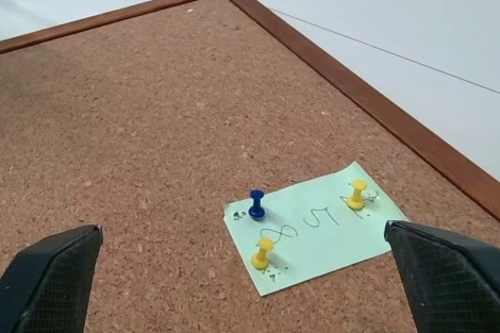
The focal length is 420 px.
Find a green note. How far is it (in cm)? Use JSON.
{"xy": [319, 226], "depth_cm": 19.2}
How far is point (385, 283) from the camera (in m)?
0.17
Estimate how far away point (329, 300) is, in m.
0.17
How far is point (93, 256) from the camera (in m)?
0.10
